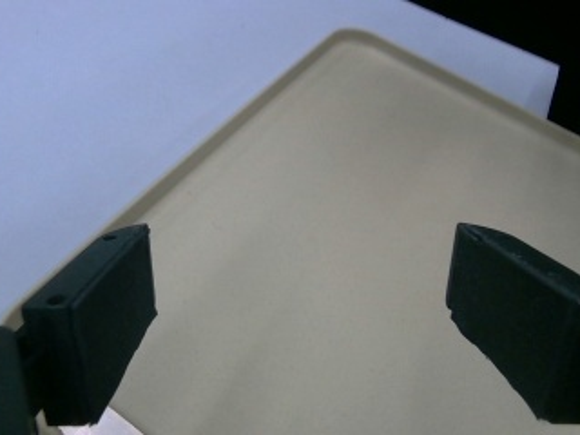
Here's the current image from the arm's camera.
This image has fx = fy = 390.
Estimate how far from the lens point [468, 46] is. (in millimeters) Around 419 mm
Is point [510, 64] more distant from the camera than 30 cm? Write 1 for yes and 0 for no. 1
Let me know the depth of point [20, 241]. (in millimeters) Around 197 mm
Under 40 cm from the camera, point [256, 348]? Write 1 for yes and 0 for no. 1
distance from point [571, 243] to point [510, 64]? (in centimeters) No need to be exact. Around 22 cm
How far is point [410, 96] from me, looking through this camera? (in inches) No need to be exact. Around 13 in
